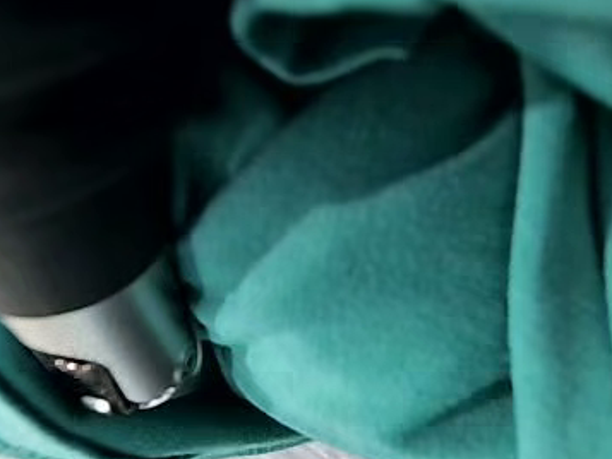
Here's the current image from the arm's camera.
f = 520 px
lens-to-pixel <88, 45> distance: 68 mm
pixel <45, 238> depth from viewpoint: 83 mm
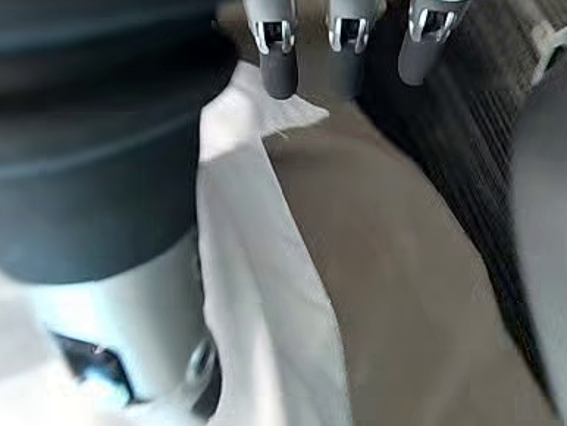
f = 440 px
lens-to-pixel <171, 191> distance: 73 mm
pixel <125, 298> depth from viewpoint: 79 mm
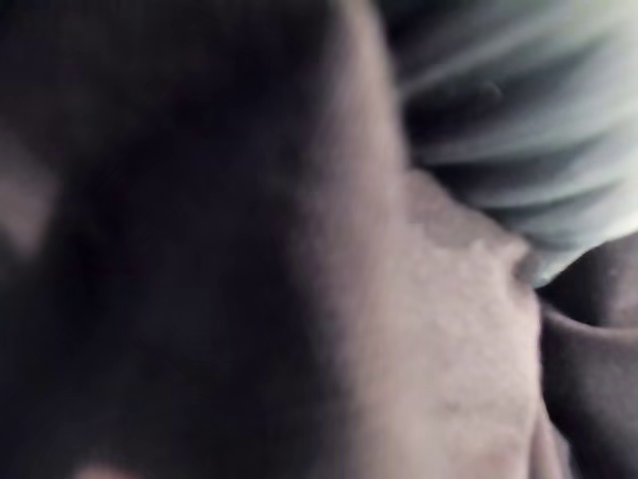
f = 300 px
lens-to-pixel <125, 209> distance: 72 mm
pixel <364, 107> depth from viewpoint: 67 mm
